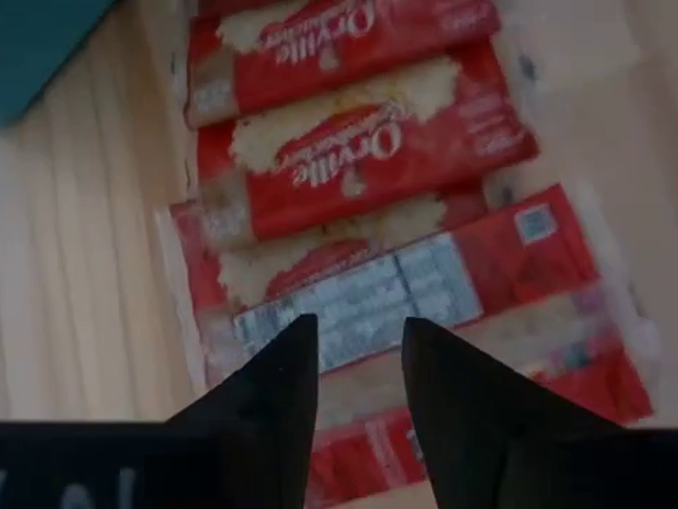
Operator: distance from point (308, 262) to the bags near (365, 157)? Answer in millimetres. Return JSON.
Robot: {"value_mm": 55}
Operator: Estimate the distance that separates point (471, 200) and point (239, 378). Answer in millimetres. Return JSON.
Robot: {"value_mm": 162}
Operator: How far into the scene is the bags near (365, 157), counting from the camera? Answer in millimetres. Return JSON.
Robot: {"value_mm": 209}
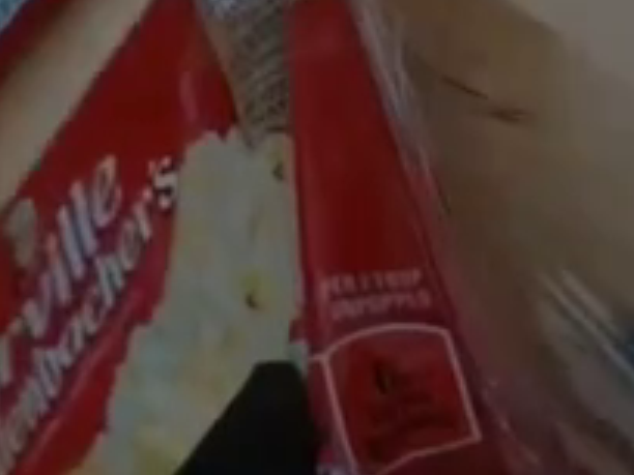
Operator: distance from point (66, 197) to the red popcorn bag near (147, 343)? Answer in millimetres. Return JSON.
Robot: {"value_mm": 30}
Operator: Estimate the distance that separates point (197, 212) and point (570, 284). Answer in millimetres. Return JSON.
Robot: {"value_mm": 50}
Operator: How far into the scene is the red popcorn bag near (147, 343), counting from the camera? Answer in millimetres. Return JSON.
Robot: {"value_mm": 142}
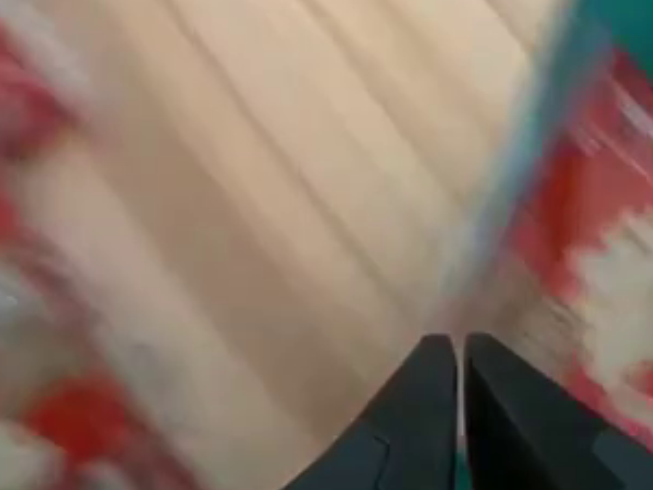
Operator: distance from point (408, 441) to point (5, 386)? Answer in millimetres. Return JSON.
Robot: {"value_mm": 177}
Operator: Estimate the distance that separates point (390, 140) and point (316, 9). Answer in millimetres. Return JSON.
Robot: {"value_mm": 56}
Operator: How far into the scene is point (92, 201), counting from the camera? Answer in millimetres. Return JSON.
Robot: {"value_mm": 241}
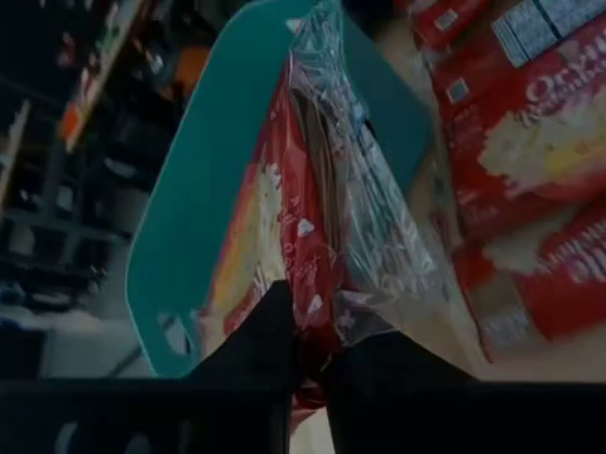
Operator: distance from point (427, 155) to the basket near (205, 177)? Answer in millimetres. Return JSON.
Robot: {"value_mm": 208}
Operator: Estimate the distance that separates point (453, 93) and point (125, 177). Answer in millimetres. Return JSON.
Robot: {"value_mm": 2836}
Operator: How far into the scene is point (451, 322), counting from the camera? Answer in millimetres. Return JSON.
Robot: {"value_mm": 243}
